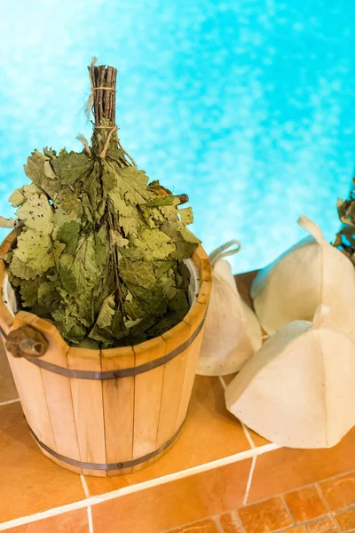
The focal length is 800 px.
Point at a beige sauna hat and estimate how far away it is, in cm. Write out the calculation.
Position in the image: (227, 322)
Edges: (227, 373), (229, 242)
Apparent size = √((229 − 227)² + (373 − 242)²) = 131 px
True size ≈ 25.0 cm
Distance = focal length × true size ÷ apparent size = 800 × 25.0 ÷ 131 = 152.7 cm
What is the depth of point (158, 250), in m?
1.283
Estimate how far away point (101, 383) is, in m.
1.180
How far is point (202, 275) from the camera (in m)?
1.278
